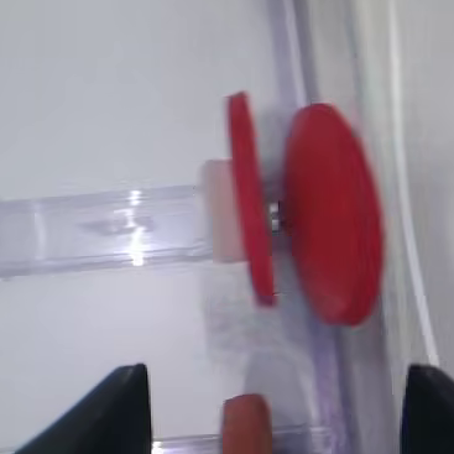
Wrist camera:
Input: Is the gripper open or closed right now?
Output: The gripper looks open, with a wide gap between its two dark fingers.
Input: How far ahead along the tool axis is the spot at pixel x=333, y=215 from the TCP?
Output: 8.6 centimeters
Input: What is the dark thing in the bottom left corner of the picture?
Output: A gripper finger
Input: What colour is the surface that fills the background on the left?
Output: White or pale grey
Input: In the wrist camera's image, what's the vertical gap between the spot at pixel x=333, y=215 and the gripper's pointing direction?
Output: 0.8 centimeters up
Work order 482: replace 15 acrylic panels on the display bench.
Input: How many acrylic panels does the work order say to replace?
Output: 15 panels
